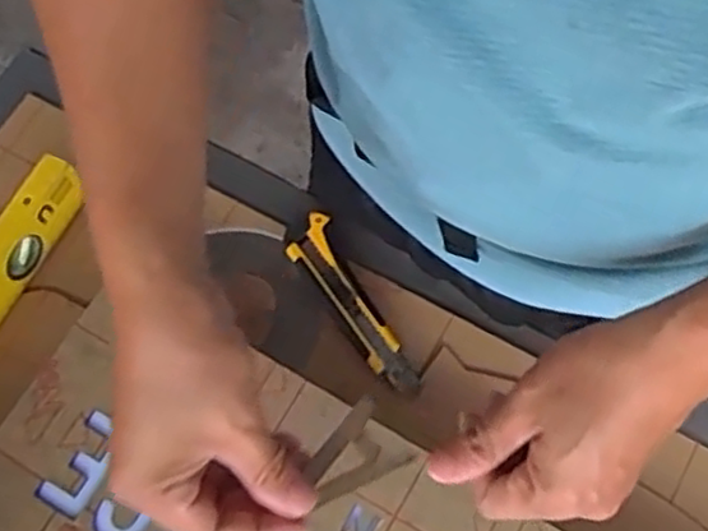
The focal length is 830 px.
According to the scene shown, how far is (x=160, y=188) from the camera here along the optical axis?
1.237 ft

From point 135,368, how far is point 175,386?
0.060 feet

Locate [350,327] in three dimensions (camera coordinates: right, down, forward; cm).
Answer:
(-0.2, 4.7, 62.6)

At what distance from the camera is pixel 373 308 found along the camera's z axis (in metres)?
0.636

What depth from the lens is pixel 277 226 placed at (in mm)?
667

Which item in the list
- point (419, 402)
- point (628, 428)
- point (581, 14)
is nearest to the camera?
point (581, 14)

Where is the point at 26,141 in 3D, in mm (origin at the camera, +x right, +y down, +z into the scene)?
(-281, -107, 730)

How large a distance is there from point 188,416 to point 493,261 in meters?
0.223

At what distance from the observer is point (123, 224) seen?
0.357m

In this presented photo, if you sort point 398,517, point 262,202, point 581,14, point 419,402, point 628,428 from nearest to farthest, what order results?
point 581,14 < point 628,428 < point 398,517 < point 419,402 < point 262,202

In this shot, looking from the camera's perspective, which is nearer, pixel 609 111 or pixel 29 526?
pixel 609 111

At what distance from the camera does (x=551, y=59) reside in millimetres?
295

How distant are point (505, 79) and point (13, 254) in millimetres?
459

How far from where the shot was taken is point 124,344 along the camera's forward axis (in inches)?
14.18

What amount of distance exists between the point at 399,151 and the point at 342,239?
0.268 m

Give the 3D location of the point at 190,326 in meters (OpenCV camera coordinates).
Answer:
(-0.070, 0.027, 0.364)

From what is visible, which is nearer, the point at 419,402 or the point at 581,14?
the point at 581,14

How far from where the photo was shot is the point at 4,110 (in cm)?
73.5

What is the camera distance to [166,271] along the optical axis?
36.3 cm

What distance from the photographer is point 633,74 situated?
0.933ft

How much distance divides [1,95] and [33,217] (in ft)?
0.535
